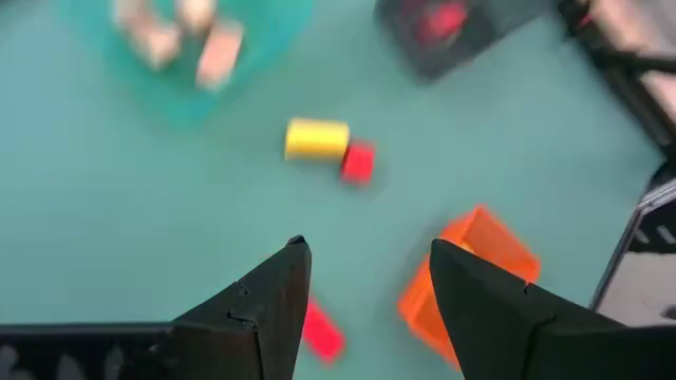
1. As pictured, are the gripper fingers to the left or the right of the red block at column 324, row 339?
Right
2. up or down in the image to move the gripper toward the red block at column 324, row 339?
Down
3. What direction should the gripper shift laterally to get farther from the yellow block at column 318, row 137?
Right
4. To bring the yellow block at column 318, row 137 over to the red block at column 324, row 339, does the robot need to move it down or up in the image?
Down
